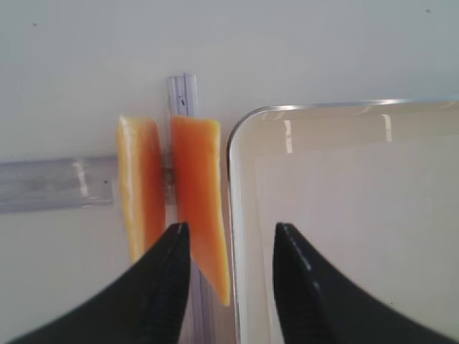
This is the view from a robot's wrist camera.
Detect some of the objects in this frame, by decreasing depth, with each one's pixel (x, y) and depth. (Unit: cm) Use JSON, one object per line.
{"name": "beige tray", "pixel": [374, 186], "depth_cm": 25.7}
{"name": "clear plastic squeegee", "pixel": [36, 185], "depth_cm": 23.9}
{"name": "clear plastic squeegee", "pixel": [182, 89], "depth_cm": 23.5}
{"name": "orange foam wedge", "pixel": [196, 142], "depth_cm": 16.5}
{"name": "orange foam wedge", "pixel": [140, 165], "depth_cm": 15.2}

